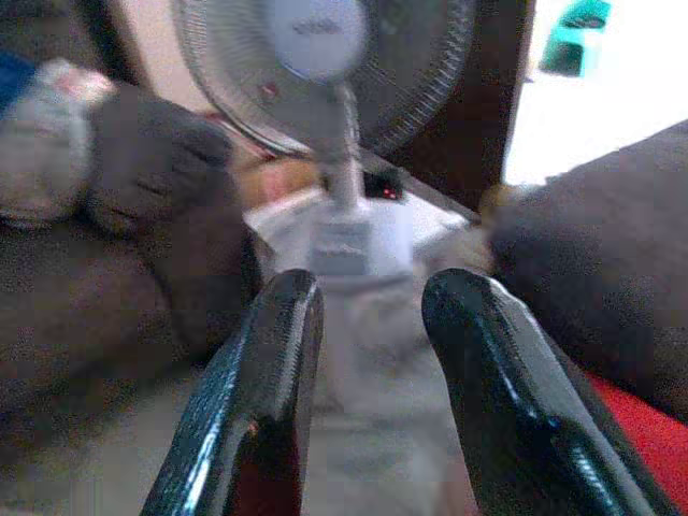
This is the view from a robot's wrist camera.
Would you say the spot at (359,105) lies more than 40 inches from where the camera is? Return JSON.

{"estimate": false}

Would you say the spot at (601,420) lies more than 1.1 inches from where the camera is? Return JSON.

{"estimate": true}

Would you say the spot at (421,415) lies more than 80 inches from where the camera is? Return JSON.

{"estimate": false}

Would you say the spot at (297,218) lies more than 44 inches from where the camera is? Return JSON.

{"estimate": false}

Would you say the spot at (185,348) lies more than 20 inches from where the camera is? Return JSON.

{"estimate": true}

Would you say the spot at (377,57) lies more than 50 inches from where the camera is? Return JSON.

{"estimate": false}

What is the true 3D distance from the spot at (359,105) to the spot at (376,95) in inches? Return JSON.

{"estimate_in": 1.0}

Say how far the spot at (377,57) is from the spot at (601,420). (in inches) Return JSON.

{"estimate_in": 20.9}

